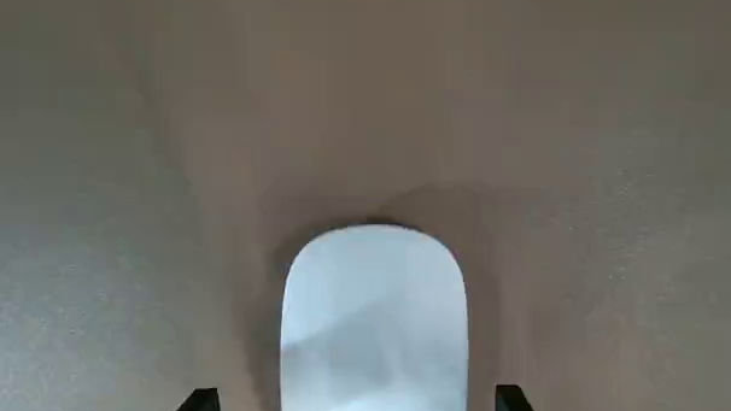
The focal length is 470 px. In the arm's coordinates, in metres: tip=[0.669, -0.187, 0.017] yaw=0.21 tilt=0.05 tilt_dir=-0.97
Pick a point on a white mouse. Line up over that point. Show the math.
White mouse: pixel (375, 358)
Going straight down, the gripper lands at: (362, 389)
Gap right in the image: about 0.005 m
Gap up in the image: about 0.017 m
Image right, in the arm's axes = (cos(yaw), sin(yaw)) = (cos(0.21), sin(0.21)) = (0.978, 0.208)
Image up, in the arm's axes = (-sin(yaw), cos(yaw)) = (-0.208, 0.978)
Move = gap right * image right + gap up * image up = 0.005 * (0.978, 0.208) + 0.017 * (-0.208, 0.978) = (0.001, 0.018) m
Goal = tip + move = (0.669, -0.187) + (0.001, 0.018) = (0.670, -0.169) m
Length of the move = sqrt(0.001^2 + 0.018^2) = 0.018 m
Lined up already (within 0.02 m)? 0.018 < 0.02, so yes
